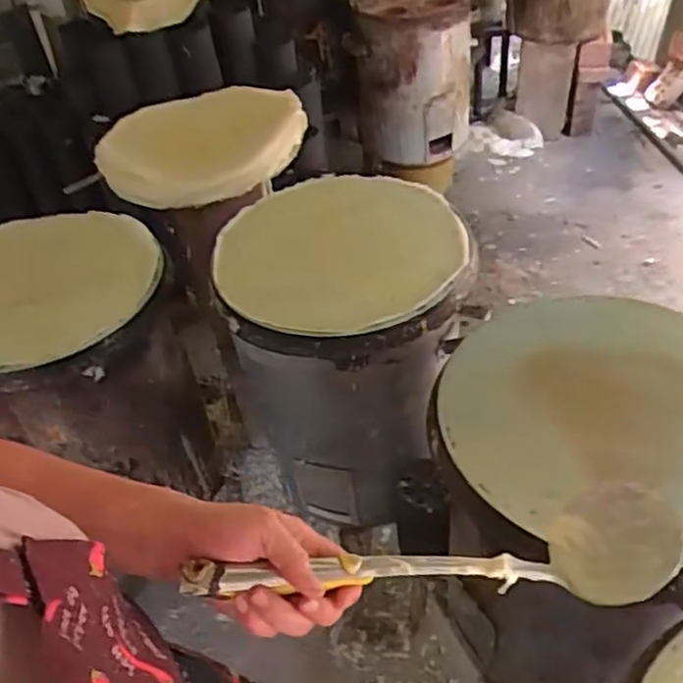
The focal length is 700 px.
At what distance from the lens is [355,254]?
1.161 meters

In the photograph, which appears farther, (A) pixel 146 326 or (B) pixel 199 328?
(B) pixel 199 328

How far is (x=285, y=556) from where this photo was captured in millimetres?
435

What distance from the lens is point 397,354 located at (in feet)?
3.249

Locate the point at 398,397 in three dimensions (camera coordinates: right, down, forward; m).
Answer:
(0.087, 0.085, 1.059)

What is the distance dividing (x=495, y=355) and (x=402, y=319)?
14.0 centimetres

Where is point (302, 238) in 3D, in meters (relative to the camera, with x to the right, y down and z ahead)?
(-0.067, -0.178, 1.213)

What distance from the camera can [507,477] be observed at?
77.4 cm

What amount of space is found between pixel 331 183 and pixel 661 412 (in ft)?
2.194

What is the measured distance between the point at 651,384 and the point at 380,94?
1.719 m

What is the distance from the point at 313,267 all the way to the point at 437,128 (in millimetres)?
1275

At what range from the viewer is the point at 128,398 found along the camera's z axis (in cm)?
109.6

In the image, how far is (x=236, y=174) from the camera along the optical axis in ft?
4.300

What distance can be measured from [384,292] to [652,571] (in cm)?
69.6

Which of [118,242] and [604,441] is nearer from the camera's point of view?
[604,441]

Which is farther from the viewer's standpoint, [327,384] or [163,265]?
[163,265]

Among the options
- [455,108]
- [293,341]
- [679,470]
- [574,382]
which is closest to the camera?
[679,470]

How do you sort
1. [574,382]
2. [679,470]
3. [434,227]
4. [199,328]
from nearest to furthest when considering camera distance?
[679,470] < [574,382] < [434,227] < [199,328]

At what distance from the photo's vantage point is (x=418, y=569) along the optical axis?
47.0 centimetres

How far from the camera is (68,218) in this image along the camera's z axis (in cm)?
121.3

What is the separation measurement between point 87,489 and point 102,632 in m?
0.154

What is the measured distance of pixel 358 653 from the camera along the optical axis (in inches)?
56.69

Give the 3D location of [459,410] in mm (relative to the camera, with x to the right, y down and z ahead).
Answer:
(141, 82, 834)
